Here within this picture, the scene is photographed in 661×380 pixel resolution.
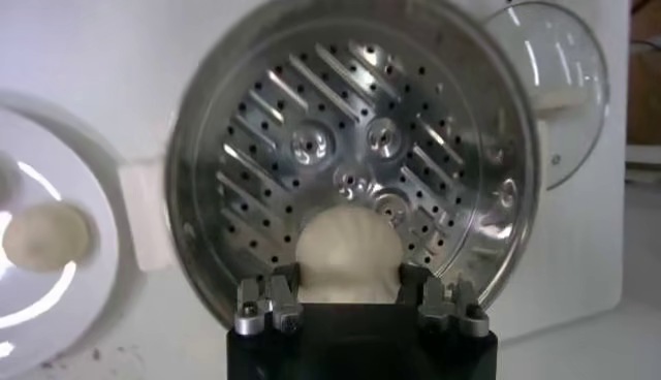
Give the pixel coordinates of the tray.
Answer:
[351,156]

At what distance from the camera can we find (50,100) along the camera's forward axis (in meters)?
0.351

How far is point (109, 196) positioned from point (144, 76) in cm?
13.9

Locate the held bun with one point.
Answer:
(348, 253)

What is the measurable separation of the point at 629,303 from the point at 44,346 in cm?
93.1

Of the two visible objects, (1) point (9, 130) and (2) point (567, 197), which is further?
(2) point (567, 197)

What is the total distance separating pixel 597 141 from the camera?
0.525m

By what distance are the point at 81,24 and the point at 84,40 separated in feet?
0.052

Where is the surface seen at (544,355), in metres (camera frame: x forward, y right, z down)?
(0.518, 0.326, 0.254)

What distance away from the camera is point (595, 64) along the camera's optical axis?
0.500m

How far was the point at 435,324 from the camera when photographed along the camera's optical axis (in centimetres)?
14.3

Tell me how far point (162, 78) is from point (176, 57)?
28 millimetres

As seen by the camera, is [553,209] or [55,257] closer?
[55,257]

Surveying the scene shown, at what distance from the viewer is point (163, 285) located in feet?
1.343

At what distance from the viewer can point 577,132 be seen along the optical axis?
1.678ft

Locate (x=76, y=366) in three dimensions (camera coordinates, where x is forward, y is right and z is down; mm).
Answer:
(402, -309, 209)

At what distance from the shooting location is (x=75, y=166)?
1.180 feet

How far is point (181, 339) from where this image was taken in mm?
426

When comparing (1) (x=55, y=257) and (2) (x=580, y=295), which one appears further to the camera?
(2) (x=580, y=295)
